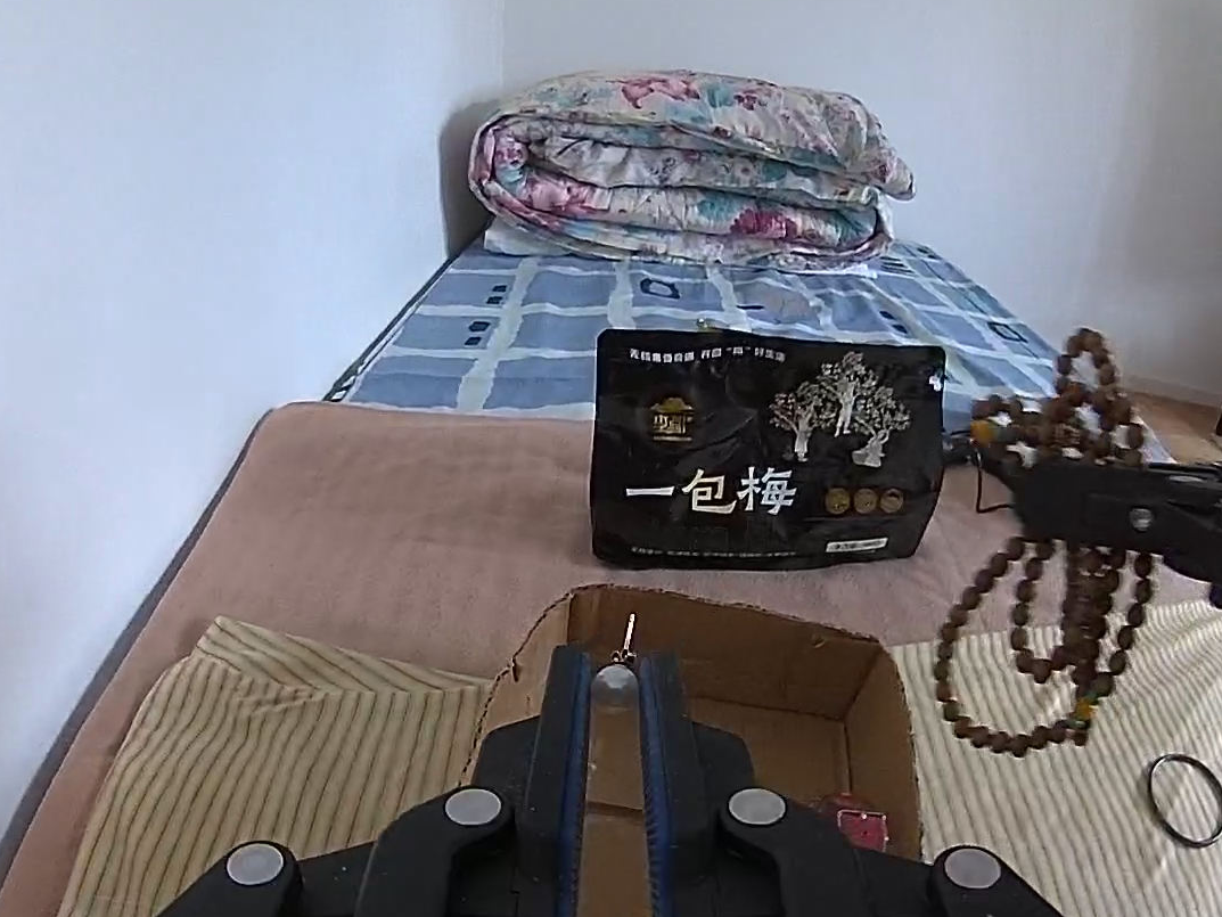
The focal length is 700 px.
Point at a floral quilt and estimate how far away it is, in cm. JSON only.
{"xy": [659, 166], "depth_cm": 105.5}
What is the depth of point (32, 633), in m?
0.284
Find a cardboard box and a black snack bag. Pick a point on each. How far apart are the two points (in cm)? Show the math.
Cardboard box: pixel (818, 706), depth ≈ 34.6 cm
Black snack bag: pixel (735, 449), depth ≈ 43.7 cm
Difference in the image plane ≈ 14.3 cm
Depth difference = 43.7 − 34.6 = 9.1 cm
Total distance = √(difference in the image plane² + depth difference²) = √(14.3² + 9.1²) = 16.9 cm
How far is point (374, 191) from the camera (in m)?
0.760
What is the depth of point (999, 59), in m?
1.264
